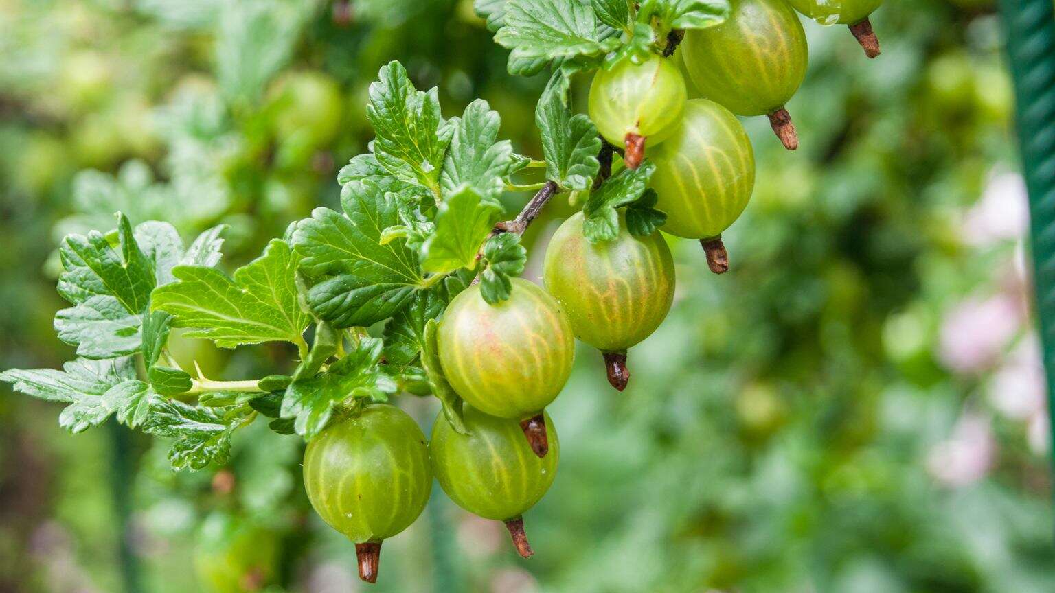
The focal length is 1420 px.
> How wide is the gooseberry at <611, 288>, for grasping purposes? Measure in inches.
Probably around 0.7 in.
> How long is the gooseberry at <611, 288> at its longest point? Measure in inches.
Looks like 1.0 in.
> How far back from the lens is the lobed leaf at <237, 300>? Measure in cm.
I'd say 20.7 cm.
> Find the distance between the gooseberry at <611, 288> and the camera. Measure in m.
Depth: 0.209 m.
